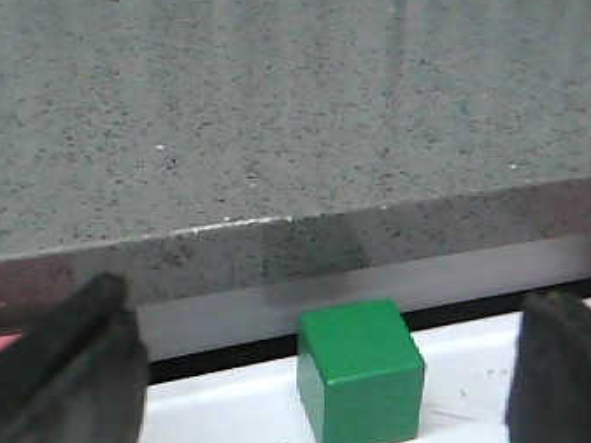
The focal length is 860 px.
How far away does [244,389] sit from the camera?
17.59 inches

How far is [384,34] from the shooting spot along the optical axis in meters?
0.59

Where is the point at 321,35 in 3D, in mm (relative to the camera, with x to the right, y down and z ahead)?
(18, -128, 583)

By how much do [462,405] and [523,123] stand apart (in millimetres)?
163

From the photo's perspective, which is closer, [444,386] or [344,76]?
[444,386]

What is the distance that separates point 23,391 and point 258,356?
1.270 feet

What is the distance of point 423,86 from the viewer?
20.65 inches

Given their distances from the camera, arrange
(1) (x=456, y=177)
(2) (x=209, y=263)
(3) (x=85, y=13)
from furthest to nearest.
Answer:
(3) (x=85, y=13) → (1) (x=456, y=177) → (2) (x=209, y=263)

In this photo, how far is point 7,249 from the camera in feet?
1.26

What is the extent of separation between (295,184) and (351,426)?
118 mm

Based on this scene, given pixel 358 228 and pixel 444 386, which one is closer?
pixel 358 228

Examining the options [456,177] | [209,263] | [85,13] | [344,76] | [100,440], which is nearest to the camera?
[100,440]

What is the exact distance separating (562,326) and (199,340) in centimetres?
36.5

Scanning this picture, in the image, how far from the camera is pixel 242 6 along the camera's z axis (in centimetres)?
62.4

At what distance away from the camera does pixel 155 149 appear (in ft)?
1.49

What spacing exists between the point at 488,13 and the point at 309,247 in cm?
30.3

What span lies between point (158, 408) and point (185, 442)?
25 mm

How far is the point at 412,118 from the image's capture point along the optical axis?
1.608 feet

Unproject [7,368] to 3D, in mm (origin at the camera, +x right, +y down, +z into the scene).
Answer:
(-28, 14, 89)

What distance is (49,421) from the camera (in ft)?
0.28

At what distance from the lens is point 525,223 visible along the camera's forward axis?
0.45 metres

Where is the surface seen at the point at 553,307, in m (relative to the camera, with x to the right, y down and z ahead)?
(0.031, 0.010, 0.103)

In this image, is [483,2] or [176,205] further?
[483,2]
